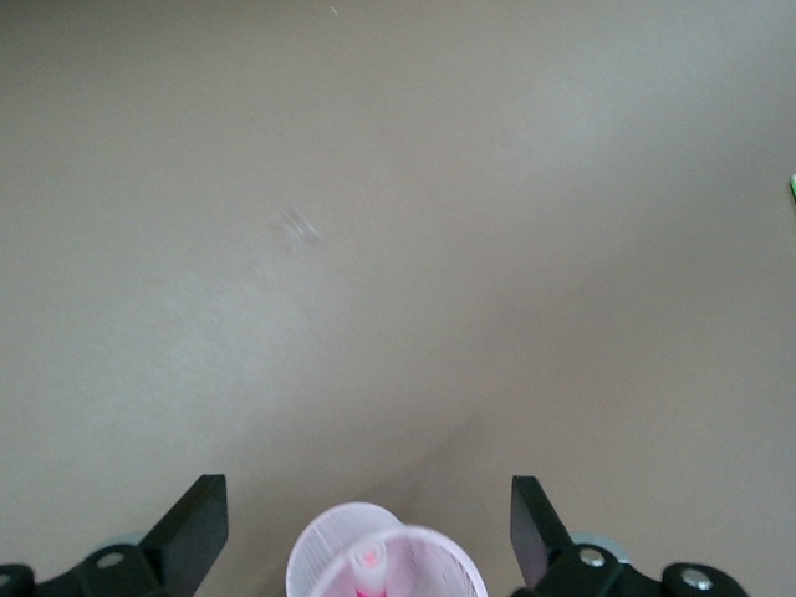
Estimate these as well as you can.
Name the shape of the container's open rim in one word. round
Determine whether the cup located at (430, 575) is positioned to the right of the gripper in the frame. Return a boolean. True
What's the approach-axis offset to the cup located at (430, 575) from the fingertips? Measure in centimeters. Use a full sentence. To be level with the cup located at (430, 575), the gripper must still advance 6.7 cm.
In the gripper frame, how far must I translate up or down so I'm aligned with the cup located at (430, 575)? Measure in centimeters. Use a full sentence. The TCP, moving up or down in the tool frame to center on the cup located at (430, 575), needs to go 7.9 cm down.
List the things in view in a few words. white cup, pink-and-white item inside it, black gripper fingers, green-edged object
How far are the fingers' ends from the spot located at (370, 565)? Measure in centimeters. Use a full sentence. From the end effector fingertips to the spot located at (370, 565) it is 10.0 cm.
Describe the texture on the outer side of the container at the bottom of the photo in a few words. fine parallel ridges
